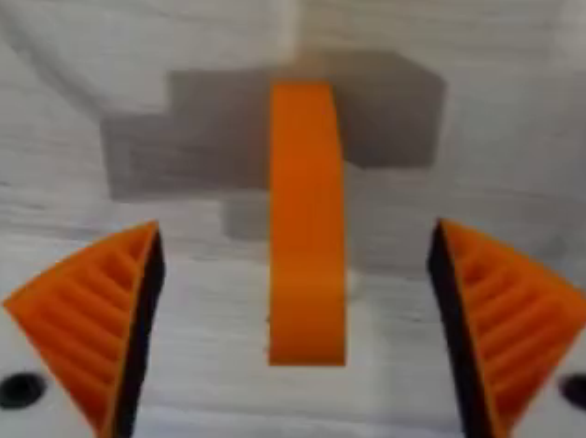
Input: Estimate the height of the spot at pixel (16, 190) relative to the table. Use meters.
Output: 0.000 metres
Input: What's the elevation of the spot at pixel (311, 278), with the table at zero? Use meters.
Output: 0.077 metres
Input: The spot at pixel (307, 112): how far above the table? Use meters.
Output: 0.025 metres
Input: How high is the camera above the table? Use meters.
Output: 0.208 metres
